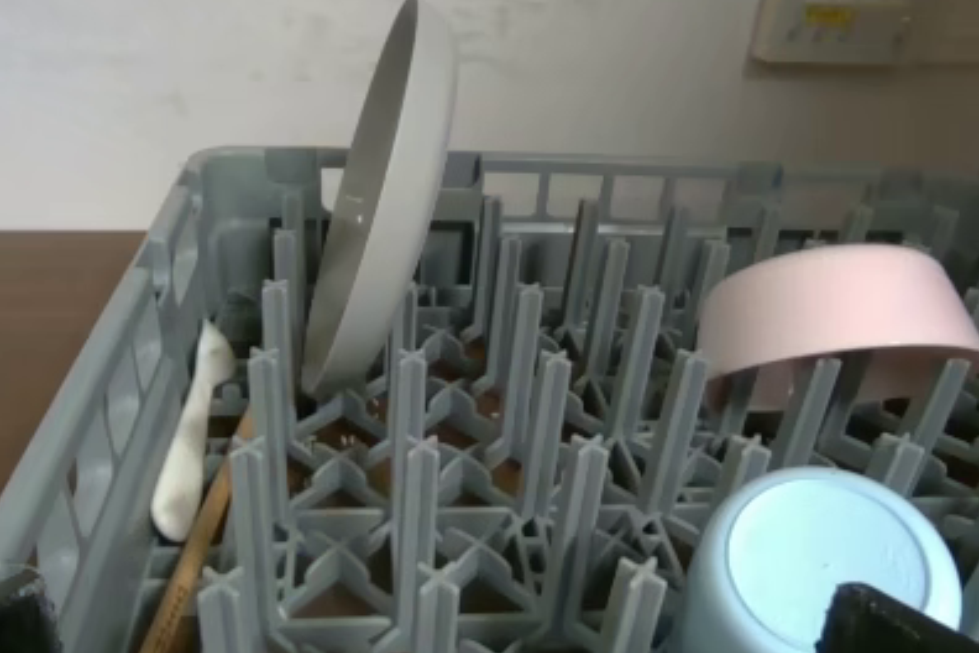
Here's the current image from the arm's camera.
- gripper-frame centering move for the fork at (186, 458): 10.5cm to the left, then 11.6cm down
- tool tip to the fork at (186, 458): 26.0cm
